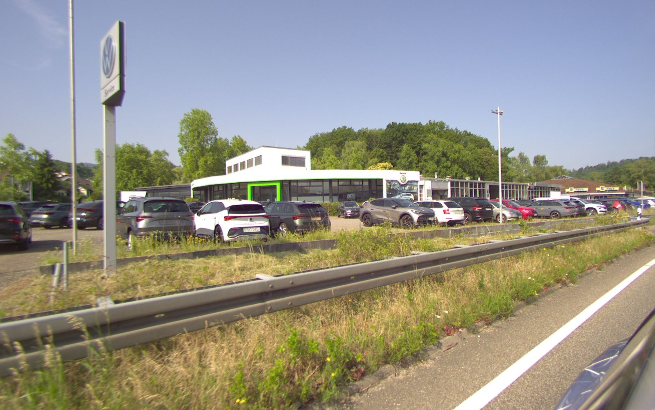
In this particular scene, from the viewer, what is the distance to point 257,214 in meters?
11.5

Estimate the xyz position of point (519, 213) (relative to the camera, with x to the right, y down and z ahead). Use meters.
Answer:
(12.56, 0.77, 21.66)

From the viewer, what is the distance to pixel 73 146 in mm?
8228

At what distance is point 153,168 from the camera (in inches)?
2518

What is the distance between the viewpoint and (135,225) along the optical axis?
375 inches

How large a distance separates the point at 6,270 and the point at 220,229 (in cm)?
522

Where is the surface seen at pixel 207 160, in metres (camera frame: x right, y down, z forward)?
(-22.90, -7.75, 67.02)

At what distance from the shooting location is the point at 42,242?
1274 cm

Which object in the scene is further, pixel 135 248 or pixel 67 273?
pixel 135 248

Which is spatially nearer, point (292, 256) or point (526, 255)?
point (526, 255)

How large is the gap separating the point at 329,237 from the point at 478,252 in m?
6.11

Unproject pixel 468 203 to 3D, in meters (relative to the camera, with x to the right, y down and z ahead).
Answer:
(8.69, 0.16, 20.27)

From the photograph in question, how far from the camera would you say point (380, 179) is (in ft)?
145

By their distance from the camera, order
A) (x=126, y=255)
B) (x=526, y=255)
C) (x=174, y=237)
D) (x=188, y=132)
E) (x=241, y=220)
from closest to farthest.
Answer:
(x=526, y=255), (x=126, y=255), (x=174, y=237), (x=241, y=220), (x=188, y=132)

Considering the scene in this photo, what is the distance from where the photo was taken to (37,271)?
6979 mm

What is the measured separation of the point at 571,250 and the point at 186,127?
72572mm

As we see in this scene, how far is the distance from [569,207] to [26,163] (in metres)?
67.2

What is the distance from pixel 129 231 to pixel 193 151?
61.3 m

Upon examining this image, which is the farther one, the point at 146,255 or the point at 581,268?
the point at 146,255

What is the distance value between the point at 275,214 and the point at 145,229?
517 centimetres

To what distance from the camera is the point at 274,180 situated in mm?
43790

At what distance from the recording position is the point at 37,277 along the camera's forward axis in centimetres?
673

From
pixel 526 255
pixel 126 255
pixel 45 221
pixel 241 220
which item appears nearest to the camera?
pixel 526 255
